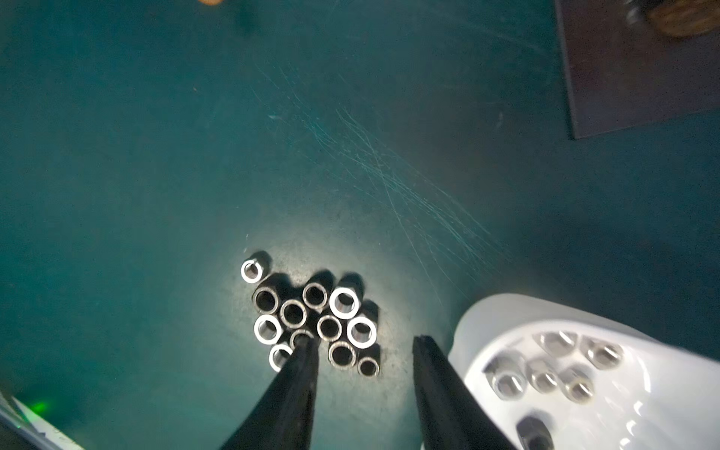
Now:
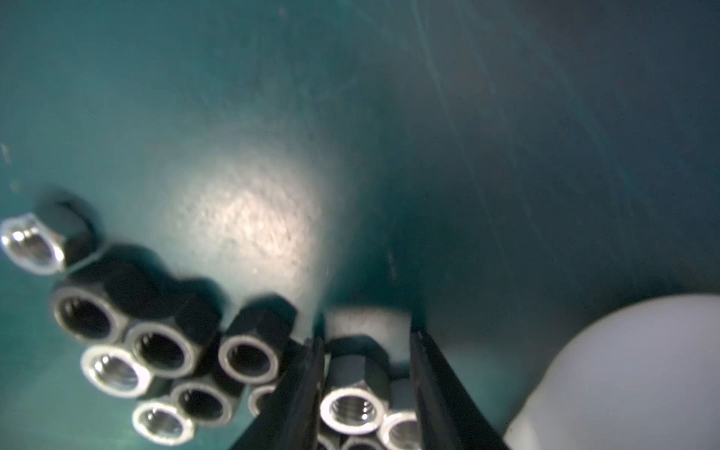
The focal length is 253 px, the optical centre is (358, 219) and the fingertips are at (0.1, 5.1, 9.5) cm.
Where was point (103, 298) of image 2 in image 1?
[274, 291]
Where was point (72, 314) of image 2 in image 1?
[260, 298]
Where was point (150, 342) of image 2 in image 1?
[289, 309]
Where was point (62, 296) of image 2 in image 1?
[259, 291]
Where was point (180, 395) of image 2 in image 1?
[294, 337]
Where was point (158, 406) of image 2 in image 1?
[281, 346]
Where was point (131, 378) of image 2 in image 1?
[274, 332]
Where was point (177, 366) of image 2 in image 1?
[299, 321]
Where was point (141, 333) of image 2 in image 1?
[286, 305]
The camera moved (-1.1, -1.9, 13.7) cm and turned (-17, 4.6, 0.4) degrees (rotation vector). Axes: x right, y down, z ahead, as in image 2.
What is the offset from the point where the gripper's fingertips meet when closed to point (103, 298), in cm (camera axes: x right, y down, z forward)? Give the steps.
Same point in image 1: (274, 291)
Lens distortion: small
Without the rotation = (274, 291) rotated by (17, -4.6, -0.4) degrees = (255, 216)
Parallax in x = 255 - 103 = 152 px
Pixels from centre = 255 - 358 = -103 px
Depth = (focal length * move right - pixels from centre * move ahead) / parallax = (253 * (-1.1) - (-103) * 13.7) / 152 = (-278.3 - (-1411.1)) / 152 = 1132.8 / 152 = 7.5 cm
Right of the camera = (x - centre x) * depth / focal length = (103 - 358) * 7.5 / 253 = -7.6 cm
Down from the camera = (y - centre y) * depth / focal length = (298 - 219) * 7.5 / 253 = 2.3 cm
From the fingertips = (right, down, depth) - fingertips = (-7.6, 2.3, 7.5) - (0.1, 5.1, 9.5) = (-7.7, -2.8, -2.0) cm
Is that point where the fingertips would close? no
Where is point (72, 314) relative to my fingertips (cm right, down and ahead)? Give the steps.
Same point in image 1: (260, 298)
Lens distortion: small
Without the rotation = (260, 298) rotated by (17, -4.6, -0.4) degrees = (241, 223)
Parallax in x = 241 - 72 = 169 px
Pixels from centre = 241 - 358 = -117 px
Depth = (focal length * move right - pixels from centre * move ahead) / parallax = (253 * (-1.1) - (-117) * 13.7) / 169 = (-278.3 - (-1602.9)) / 169 = 1324.6 / 169 = 7.8 cm
Right of the camera ≈ -8.9 cm
Down from the camera ≈ 2.7 cm
From the fingertips = (right, down, depth) - fingertips = (-8.9, 2.7, 7.8) - (0.1, 5.1, 9.5) = (-9.0, -2.4, -1.7) cm
Is that point where the fingertips would close? no
